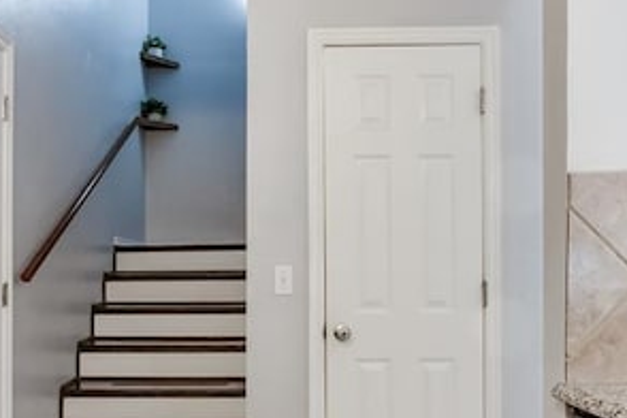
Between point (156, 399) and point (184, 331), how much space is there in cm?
61

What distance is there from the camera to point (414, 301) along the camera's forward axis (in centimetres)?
282

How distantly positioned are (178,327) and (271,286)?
133 cm

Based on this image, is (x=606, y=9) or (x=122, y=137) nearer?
(x=606, y=9)

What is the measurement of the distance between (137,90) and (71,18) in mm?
1514

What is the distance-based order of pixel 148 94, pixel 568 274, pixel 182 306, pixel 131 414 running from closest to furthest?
pixel 568 274 → pixel 131 414 → pixel 182 306 → pixel 148 94

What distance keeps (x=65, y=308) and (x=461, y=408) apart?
193 centimetres

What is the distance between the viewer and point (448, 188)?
9.35 feet

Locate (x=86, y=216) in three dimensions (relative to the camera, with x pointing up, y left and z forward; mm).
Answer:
(-44, 1256, 3959)

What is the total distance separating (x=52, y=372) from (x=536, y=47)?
2483mm

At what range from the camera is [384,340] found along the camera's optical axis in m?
2.80

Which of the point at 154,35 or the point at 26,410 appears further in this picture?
the point at 154,35

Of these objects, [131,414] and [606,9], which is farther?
[131,414]

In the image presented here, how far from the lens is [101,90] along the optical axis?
14.1ft

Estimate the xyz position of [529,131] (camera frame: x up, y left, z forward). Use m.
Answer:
(0.29, -0.82, 2.89)

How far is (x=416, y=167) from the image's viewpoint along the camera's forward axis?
9.36 ft

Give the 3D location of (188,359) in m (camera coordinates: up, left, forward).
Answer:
(-0.76, 0.63, 3.60)

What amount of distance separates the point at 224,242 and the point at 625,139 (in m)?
4.12

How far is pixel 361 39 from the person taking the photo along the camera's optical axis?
288 cm

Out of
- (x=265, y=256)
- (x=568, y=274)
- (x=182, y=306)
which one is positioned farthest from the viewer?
(x=182, y=306)

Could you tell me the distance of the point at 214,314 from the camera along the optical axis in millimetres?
3919

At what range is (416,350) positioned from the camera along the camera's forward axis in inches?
110

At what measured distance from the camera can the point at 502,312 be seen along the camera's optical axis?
2.83m
